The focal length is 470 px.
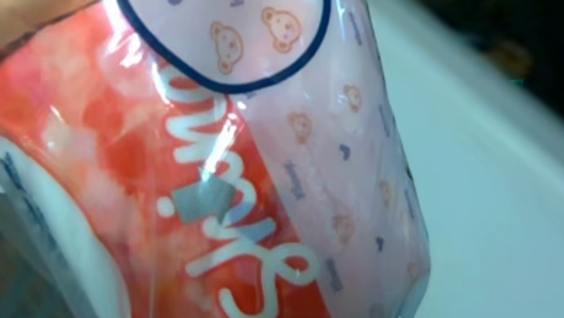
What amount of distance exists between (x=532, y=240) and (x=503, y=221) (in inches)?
0.77

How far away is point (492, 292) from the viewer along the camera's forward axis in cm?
32.1

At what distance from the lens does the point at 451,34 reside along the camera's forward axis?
330 millimetres

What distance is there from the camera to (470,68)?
0.320 meters

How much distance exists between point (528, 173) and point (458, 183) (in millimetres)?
42

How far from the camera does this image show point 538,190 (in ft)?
0.963

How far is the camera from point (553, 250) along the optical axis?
29.4 cm

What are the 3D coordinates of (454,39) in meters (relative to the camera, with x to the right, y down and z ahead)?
(0.119, -0.082, 0.328)

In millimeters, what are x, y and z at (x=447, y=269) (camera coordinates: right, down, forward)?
(116, 78, 337)

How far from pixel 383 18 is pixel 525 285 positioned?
20.3 centimetres

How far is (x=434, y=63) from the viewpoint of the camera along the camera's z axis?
1.060 feet

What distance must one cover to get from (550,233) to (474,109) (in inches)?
3.48

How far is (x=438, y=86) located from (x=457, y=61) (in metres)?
0.022

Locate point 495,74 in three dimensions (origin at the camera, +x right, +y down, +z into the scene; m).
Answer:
(0.142, -0.056, 0.318)

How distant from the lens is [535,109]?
30.8 cm

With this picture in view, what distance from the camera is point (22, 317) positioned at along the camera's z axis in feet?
1.145

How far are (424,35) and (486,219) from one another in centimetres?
13.2

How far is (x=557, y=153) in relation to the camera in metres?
0.297
